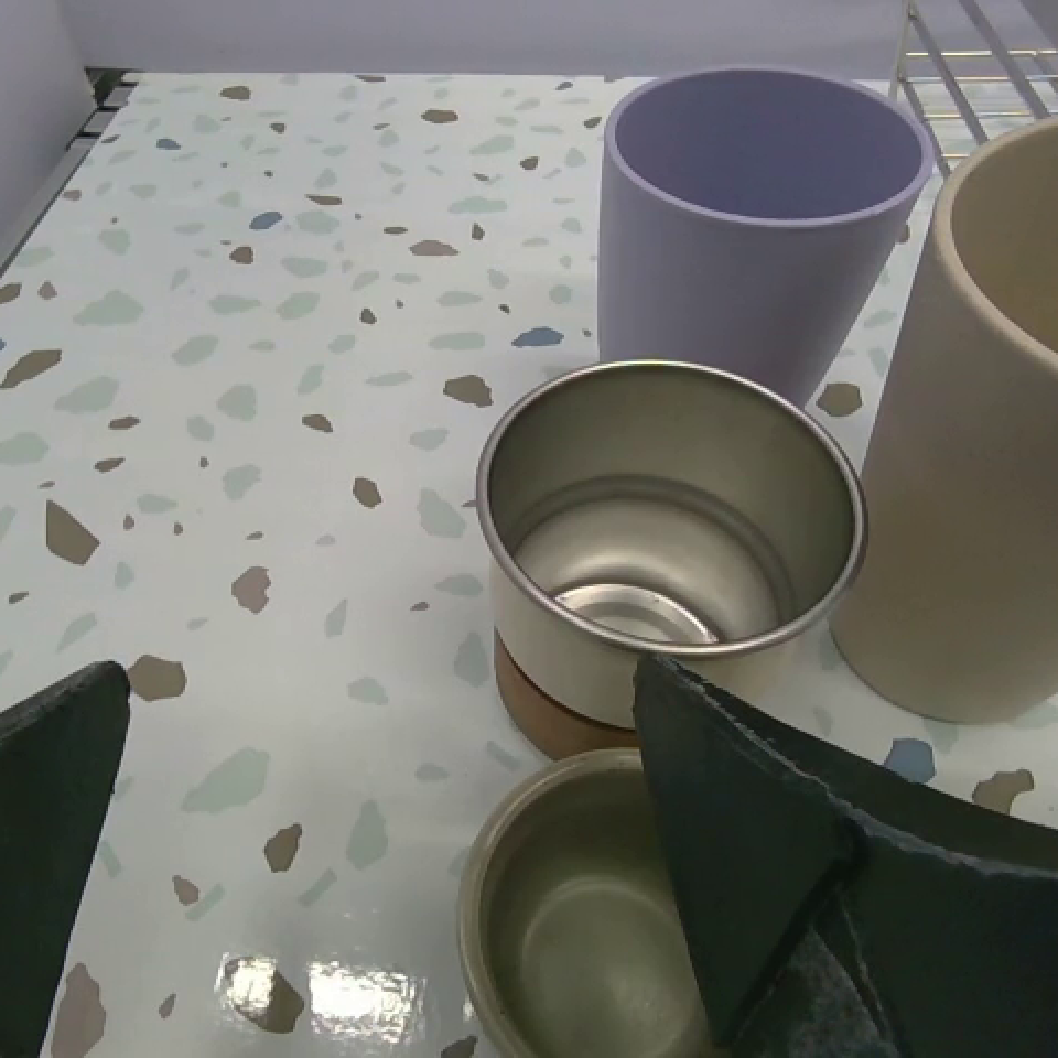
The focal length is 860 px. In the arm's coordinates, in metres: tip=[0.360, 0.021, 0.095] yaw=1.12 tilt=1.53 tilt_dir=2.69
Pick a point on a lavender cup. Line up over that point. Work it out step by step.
Lavender cup: pixel (761, 188)
Going straight down, the gripper lands at: (422, 850)
Offset right in the image ≈ 0.108 m
Offset up in the image ≈ 0.163 m
Image right, in the arm's axes = (cos(yaw), sin(yaw)) = (cos(1.12), sin(1.12)) = (0.436, 0.900)
Image up, in the arm's axes = (-sin(yaw), cos(yaw)) = (-0.900, 0.436)
Move = offset right · image right + offset up · image up = 0.108 · (0.436, 0.900) + 0.163 · (-0.900, 0.436) = (-0.100, 0.168) m
Goal = tip + move = (0.360, 0.021) + (-0.100, 0.168) = (0.260, 0.189) m
Distance to move = √((-0.100)² + 0.168²) = 0.196 m
Lined up already (within 0.02 m)? 0.196 ≥ 0.02, so no
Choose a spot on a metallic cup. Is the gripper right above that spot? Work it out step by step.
Metallic cup: pixel (668, 512)
Going straight down, the gripper lands at: (422, 850)
Offset right in the image ≈ 0.068 m
Offset up in the image ≈ 0.072 m
Image right, in the arm's axes = (cos(yaw), sin(yaw)) = (cos(1.12), sin(1.12)) = (0.436, 0.900)
Image up, in the arm's axes = (-sin(yaw), cos(yaw)) = (-0.900, 0.436)
Move = offset right · image right + offset up · image up = 0.068 · (0.436, 0.900) + 0.072 · (-0.900, 0.436) = (-0.035, 0.093) m
Goal = tip + move = (0.360, 0.021) + (-0.035, 0.093) = (0.325, 0.114) m
Distance to move = √((-0.035)² + 0.093²) = 0.099 m
Lined up (within 0.02 m)? 0.099 ≥ 0.02, so no
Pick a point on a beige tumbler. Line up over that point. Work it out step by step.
Beige tumbler: pixel (981, 607)
Going straight down, the gripper lands at: (422, 850)
Offset right in the image ≈ 0.122 m
Offset up in the image ≈ 0.024 m
Image right, in the arm's axes = (cos(yaw), sin(yaw)) = (cos(1.12), sin(1.12)) = (0.436, 0.900)
Image up, in the arm's axes = (-sin(yaw), cos(yaw)) = (-0.900, 0.436)
Move = offset right · image right + offset up · image up = 0.122 · (0.436, 0.900) + 0.024 · (-0.900, 0.436) = (0.032, 0.120) m
Goal = tip + move = (0.360, 0.021) + (0.032, 0.120) = (0.392, 0.141) m
Distance to move = √(0.032² + 0.120²) = 0.124 m
Lined up already (within 0.02 m)? 0.124 ≥ 0.02, so no
